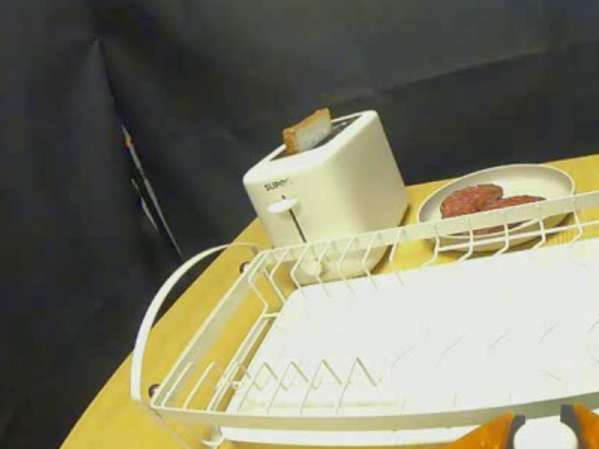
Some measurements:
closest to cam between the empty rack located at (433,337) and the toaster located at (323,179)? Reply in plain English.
The empty rack is closer to the camera.
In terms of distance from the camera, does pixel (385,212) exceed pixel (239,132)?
no
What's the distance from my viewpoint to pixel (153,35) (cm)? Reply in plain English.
91.4 cm, roughly.
